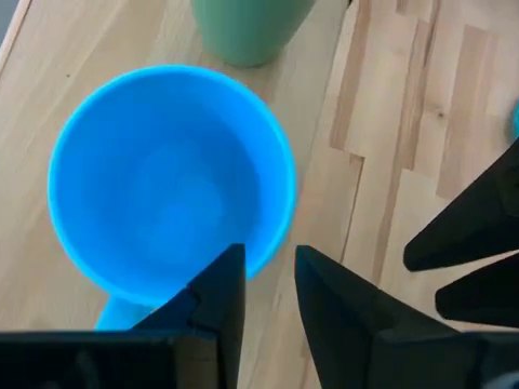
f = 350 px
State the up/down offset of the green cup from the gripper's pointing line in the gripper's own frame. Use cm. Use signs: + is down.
-7.6

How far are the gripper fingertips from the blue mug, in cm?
9.9

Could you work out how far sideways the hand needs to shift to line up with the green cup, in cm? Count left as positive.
0.5

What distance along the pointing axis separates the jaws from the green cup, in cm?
9.4

